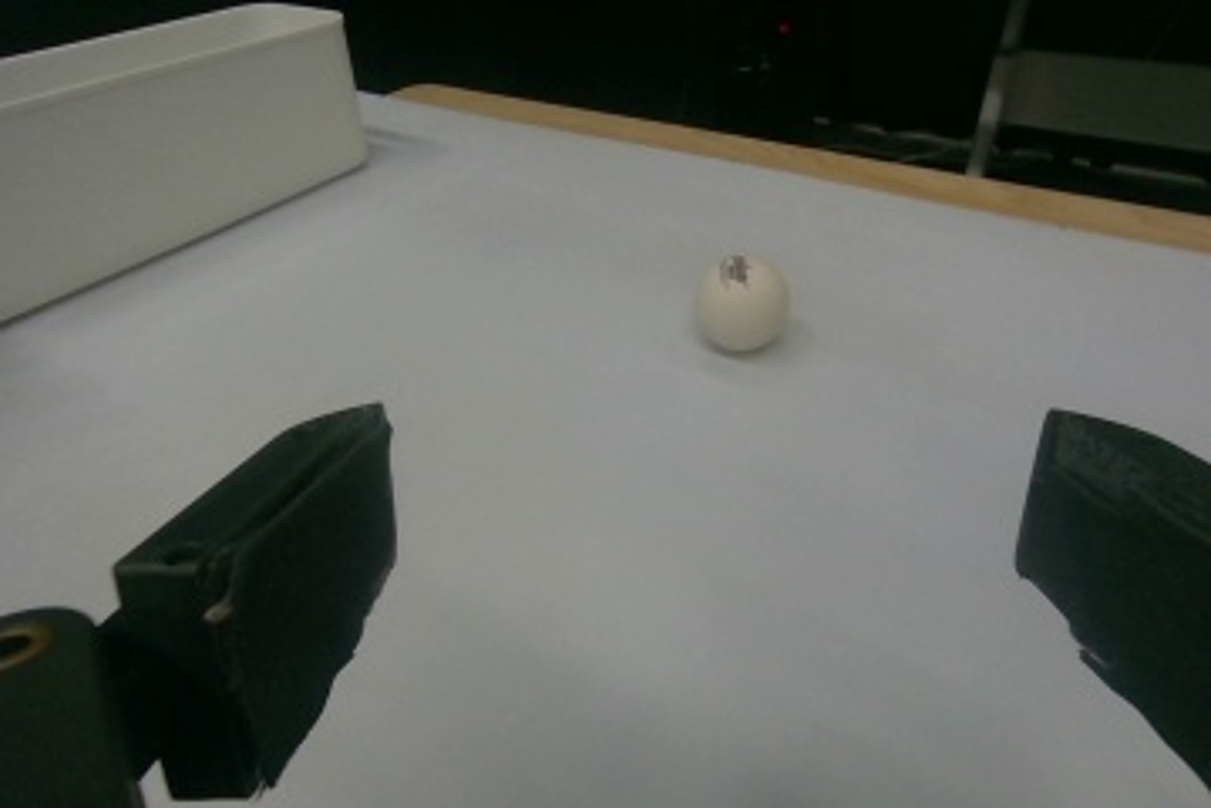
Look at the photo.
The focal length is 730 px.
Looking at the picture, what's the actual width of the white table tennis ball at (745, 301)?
roughly 3.7 cm
